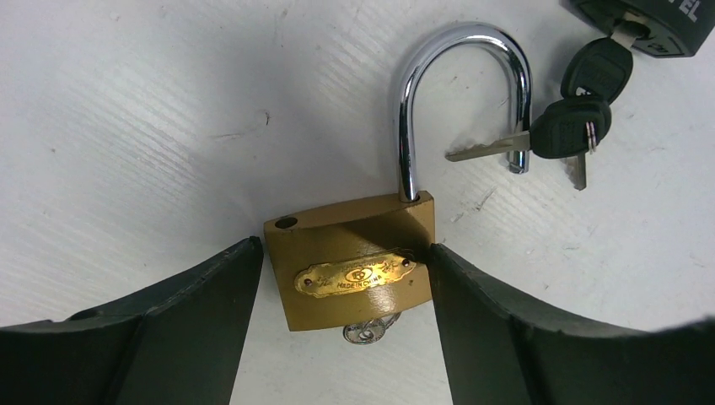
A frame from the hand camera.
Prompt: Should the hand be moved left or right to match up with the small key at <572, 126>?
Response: right

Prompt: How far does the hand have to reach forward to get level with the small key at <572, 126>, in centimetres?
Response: 2.2 cm

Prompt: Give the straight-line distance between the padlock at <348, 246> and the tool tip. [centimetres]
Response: 0.9 cm

